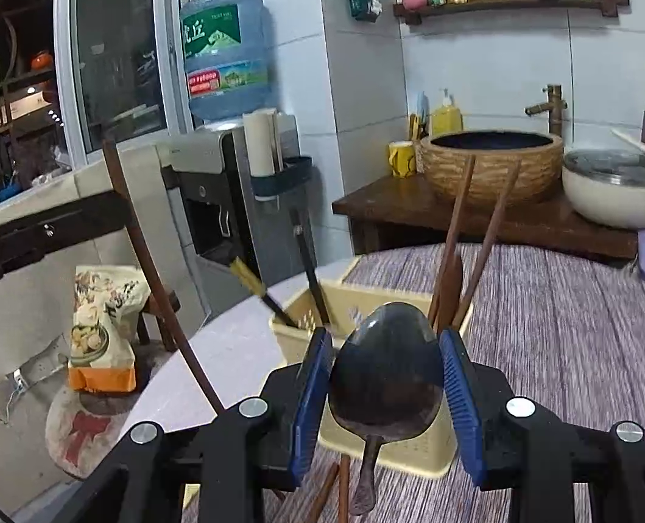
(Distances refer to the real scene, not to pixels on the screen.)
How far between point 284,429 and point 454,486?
0.900 ft

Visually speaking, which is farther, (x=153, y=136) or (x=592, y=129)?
(x=153, y=136)

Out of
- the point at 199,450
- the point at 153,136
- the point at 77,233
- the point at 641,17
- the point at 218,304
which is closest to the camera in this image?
the point at 199,450

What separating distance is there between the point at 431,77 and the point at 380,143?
11.98 inches

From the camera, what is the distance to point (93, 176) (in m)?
0.96

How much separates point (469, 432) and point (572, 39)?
3.865ft

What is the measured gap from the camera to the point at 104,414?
54.3 centimetres

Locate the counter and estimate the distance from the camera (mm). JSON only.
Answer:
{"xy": [598, 395], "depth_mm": 295}

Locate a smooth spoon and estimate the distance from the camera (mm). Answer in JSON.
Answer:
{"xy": [386, 374], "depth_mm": 105}

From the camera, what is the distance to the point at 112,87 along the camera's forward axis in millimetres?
1001

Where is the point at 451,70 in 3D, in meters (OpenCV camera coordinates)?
(0.406, -0.633, 1.068)

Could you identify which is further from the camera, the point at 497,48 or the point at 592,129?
the point at 497,48

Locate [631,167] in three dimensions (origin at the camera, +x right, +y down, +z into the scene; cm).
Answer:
(62.6, -18.9, 55.6)

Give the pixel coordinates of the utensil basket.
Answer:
(388, 451)

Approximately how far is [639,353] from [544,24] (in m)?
0.98

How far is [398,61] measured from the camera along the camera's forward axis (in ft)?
3.74

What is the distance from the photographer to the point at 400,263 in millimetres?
632

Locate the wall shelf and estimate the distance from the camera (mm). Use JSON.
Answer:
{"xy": [507, 3], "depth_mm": 781}

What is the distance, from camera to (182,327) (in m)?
1.30

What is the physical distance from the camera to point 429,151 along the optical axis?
0.85 m

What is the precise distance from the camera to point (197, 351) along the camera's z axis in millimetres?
517
